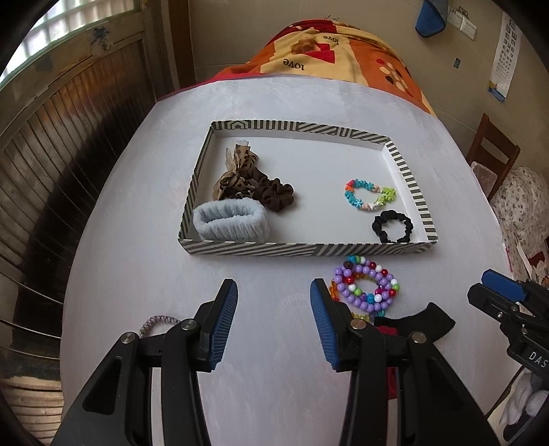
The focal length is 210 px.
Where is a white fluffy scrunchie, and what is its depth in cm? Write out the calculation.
Location: (231, 219)
Edges: (192, 217), (267, 220)
Apparent span = sqrt((267 - 192)**2 + (220 - 217)**2) = 75 px
True span ~ 7.9 cm
Depth = focal length * true span / apparent span = 210 * 7.9 / 75 = 22.1 cm
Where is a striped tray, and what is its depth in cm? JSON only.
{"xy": [334, 133], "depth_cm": 34.3}
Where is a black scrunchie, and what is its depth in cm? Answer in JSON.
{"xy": [386, 215], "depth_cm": 27.1}
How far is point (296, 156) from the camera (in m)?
0.329
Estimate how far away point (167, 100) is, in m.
0.385
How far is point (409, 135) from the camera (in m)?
0.383
